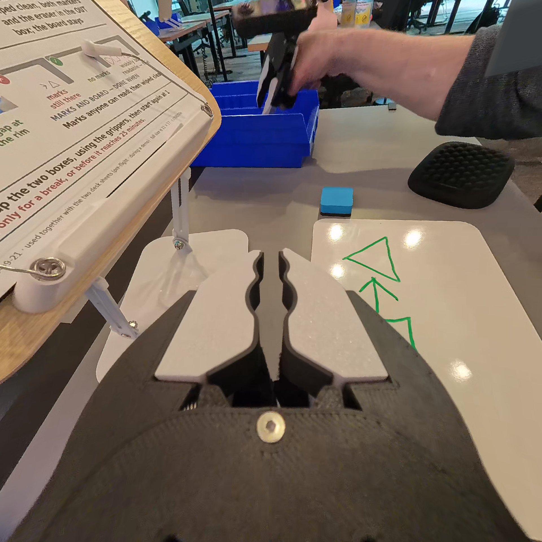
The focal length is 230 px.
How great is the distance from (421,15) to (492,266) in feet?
22.824

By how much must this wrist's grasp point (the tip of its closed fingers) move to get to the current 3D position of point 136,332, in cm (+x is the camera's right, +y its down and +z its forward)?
(-15.1, 7.9, 11.1)

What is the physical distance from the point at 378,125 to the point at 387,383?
66.4cm

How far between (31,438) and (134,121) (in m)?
0.307

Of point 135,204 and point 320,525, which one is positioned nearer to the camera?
point 320,525

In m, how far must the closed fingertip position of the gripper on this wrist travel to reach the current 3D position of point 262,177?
0.368

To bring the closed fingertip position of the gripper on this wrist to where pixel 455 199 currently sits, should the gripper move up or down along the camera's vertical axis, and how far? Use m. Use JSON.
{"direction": "up", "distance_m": 0.099}

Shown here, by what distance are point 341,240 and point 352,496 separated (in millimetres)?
319

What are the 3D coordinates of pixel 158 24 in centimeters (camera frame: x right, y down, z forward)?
(-129.9, -284.0, 262.5)

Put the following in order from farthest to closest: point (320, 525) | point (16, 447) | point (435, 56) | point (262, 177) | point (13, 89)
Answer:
point (262, 177) → point (435, 56) → point (16, 447) → point (13, 89) → point (320, 525)

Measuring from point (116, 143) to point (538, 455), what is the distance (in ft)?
1.282

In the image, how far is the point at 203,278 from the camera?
30.5 centimetres

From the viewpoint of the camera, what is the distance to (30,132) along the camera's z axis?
0.430 ft

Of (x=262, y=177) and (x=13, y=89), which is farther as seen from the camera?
(x=262, y=177)

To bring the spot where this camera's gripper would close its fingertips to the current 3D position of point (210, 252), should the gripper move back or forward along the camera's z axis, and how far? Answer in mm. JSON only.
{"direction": "forward", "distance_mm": 201}

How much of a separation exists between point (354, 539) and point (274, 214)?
0.379 metres

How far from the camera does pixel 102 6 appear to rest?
0.203 metres

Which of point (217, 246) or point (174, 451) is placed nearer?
point (174, 451)

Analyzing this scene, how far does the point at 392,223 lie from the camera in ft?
1.130

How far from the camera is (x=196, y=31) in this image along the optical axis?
9.635ft

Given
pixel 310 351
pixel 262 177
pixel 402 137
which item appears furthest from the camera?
pixel 402 137

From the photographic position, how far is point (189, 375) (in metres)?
0.063

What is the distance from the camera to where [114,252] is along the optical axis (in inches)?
5.62

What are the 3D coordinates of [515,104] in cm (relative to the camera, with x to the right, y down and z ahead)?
(32.5, -22.0, 30.2)

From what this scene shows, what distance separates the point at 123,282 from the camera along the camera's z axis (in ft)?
1.080

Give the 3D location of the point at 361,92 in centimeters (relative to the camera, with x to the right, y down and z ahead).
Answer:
(111.5, -221.0, 281.1)

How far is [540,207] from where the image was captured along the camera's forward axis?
672mm
